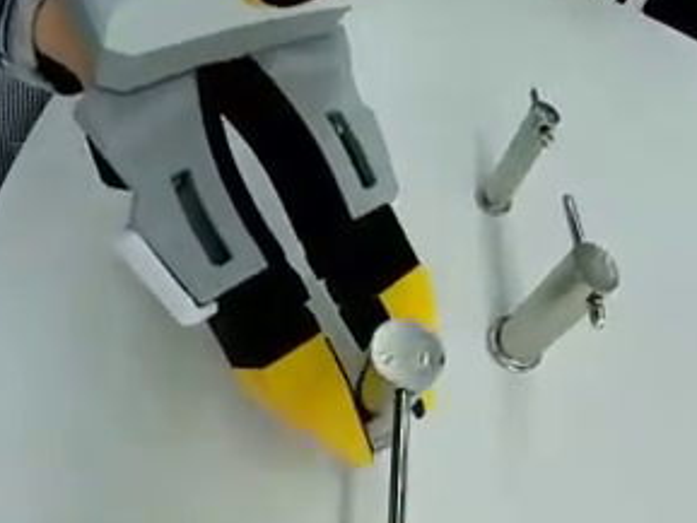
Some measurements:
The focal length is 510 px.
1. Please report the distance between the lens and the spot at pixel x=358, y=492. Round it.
That's 0.16 m.
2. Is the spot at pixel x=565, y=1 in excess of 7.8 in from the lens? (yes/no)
yes
